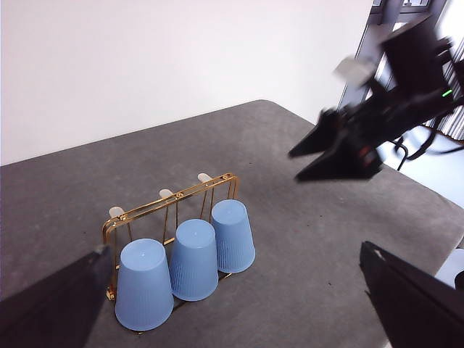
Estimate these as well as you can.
Q1. How much lateral travel brings the tool tip in line with the pale blue ribbed plastic cup at pixel 143,296?
A1. Something like 12.4 cm to the left.

Q2. In the gripper frame, how far must I translate up or down so I'm aligned with the pale blue ribbed plastic cup at pixel 143,296?
A2. Roughly 23.2 cm down.

Q3. How far forward along the approach axis does the pale blue ribbed plastic cup at pixel 143,296 sit relative to the gripper's fingertips?
A3. Something like 24.5 cm.

